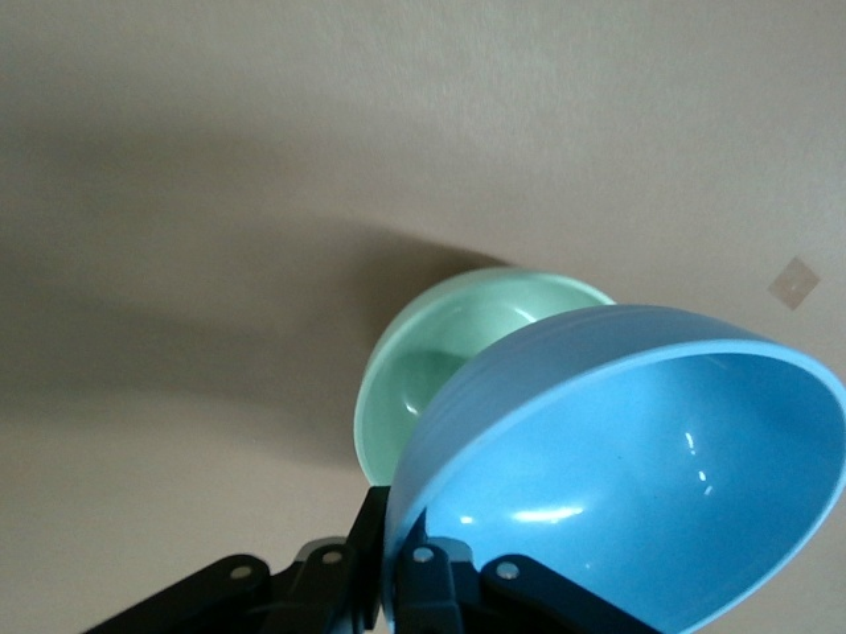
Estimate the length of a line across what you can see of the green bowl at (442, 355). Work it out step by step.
Actual size ~ 10.3 cm
Opposite edges: (353, 431), (547, 273)
Size in pixels = sqrt((547 - 353)**2 + (431 - 273)**2) = 250 px
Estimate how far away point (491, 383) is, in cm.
11.6
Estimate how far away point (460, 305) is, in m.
0.236
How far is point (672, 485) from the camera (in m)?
0.167
